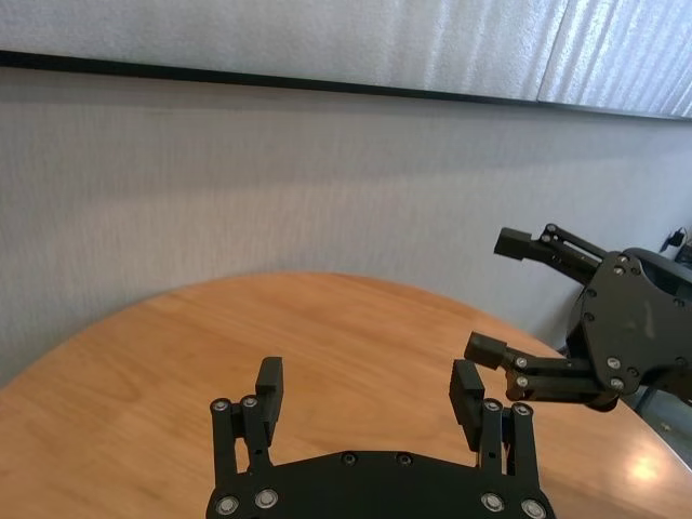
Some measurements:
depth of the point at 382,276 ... 76 centimetres.
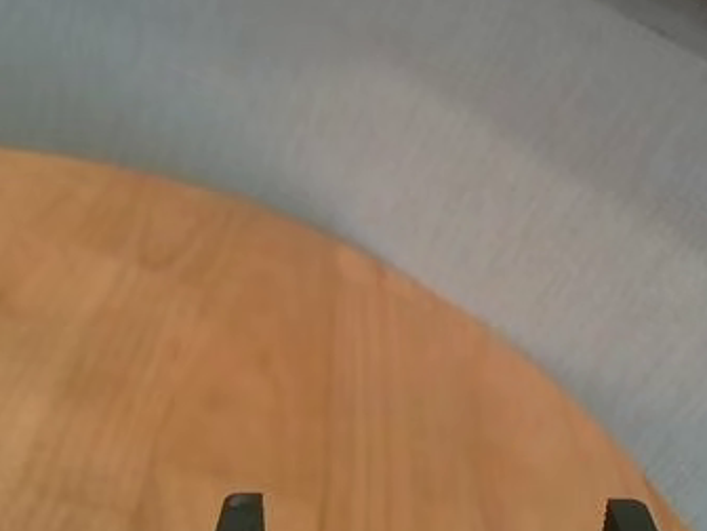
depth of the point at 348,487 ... 38 centimetres.
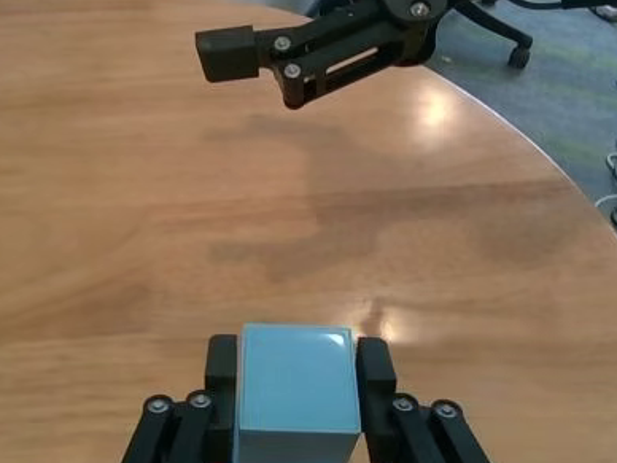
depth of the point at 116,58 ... 40 centimetres.
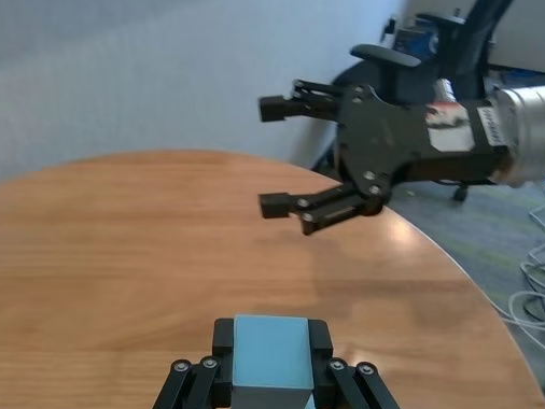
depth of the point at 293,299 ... 37 centimetres.
